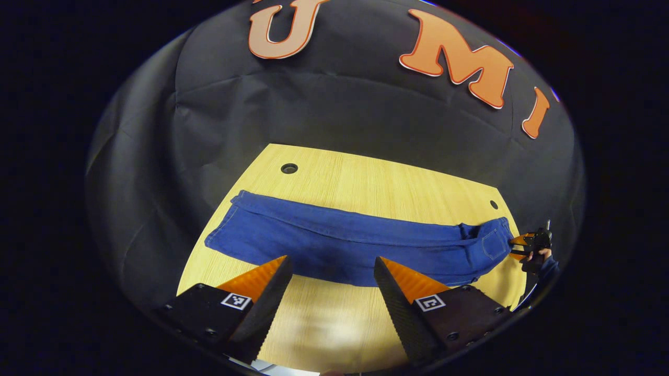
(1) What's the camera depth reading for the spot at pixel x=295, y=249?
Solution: ~32.7cm
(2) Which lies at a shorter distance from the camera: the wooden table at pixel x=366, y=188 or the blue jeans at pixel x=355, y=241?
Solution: the blue jeans
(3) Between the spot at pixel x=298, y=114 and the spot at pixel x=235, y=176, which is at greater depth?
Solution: the spot at pixel x=235, y=176
